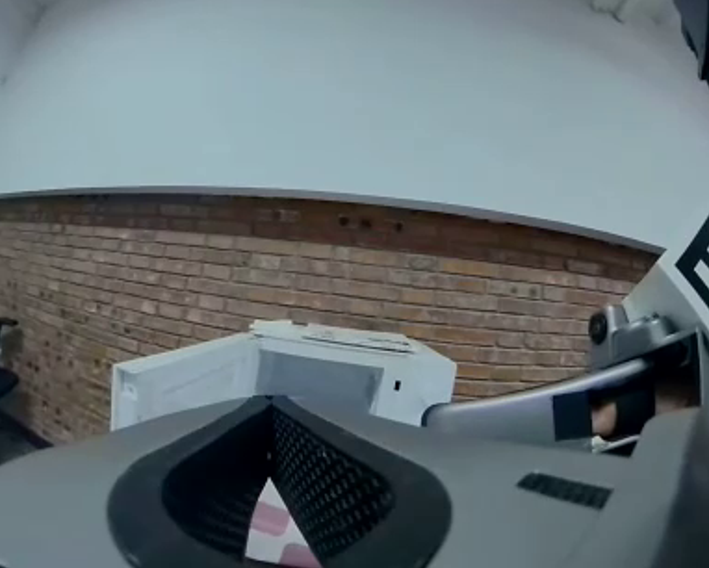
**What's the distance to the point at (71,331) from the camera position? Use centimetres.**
86.8

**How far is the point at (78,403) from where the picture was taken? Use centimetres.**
86.5

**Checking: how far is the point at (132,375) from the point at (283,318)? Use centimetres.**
71.9

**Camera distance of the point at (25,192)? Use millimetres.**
731

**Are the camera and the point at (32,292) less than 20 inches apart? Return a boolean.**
False

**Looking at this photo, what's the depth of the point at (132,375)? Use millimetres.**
232

